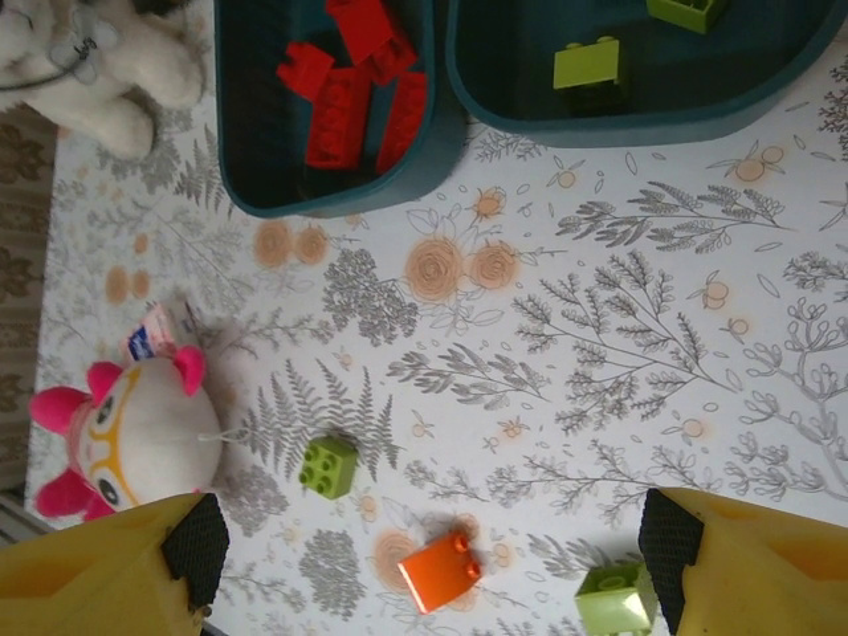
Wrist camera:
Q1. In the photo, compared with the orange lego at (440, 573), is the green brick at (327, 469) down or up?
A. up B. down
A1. A

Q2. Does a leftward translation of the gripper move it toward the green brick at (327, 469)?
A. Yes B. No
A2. A

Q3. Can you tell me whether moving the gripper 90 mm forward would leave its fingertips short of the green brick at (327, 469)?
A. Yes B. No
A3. A

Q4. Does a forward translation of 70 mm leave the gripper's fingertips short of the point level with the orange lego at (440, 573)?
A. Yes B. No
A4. A

